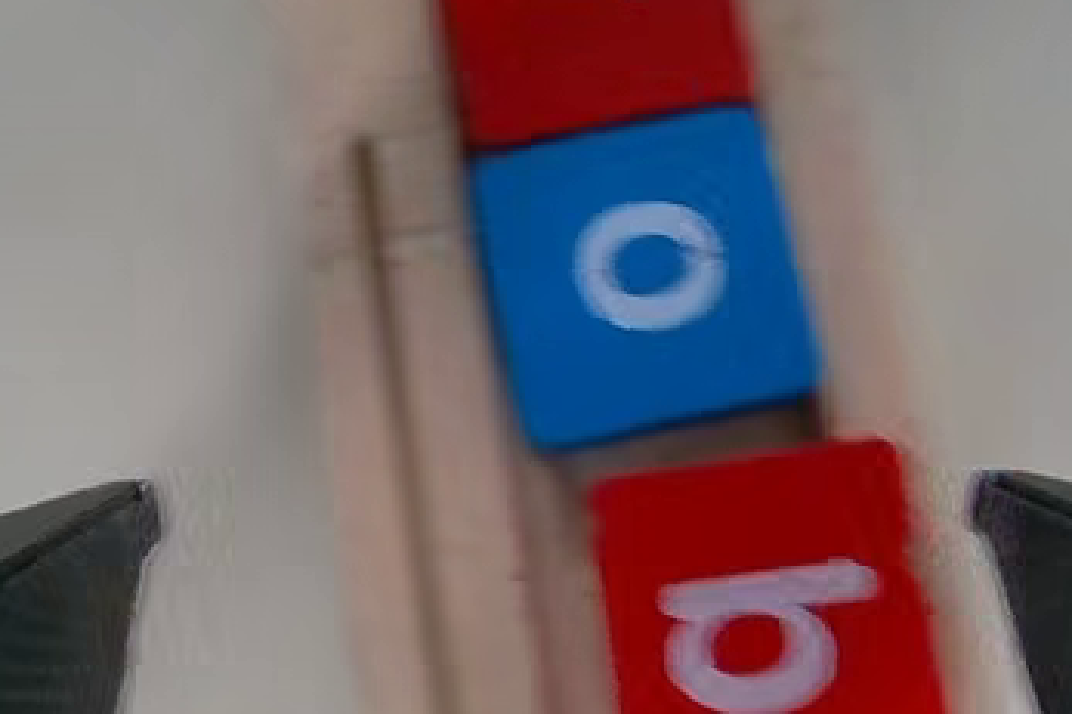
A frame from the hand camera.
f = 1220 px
Operator: If a hook dragged the red block at (767, 616) horizontally until it reached the nearer side edge of the picture, would it move left or right?
Robot: right
Operator: If the photo is revealed on screen with a downward wipe, which of the blue block at (637, 248) or the red block at (767, 616) shows up first?
Robot: the blue block
Operator: Would turning the camera right reduce the error in centring the red block at (767, 616)?
Robot: yes
